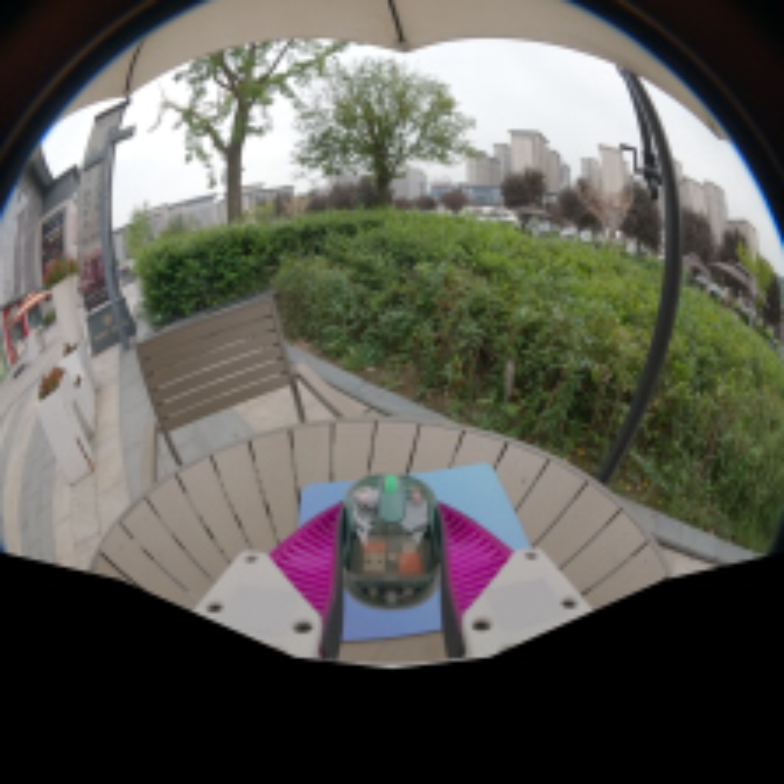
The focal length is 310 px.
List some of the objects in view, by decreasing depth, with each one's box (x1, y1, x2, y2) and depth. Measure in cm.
1. brown slatted chair: [136, 294, 374, 486]; 79.0 cm
2. blue mat: [298, 466, 528, 640]; 36.9 cm

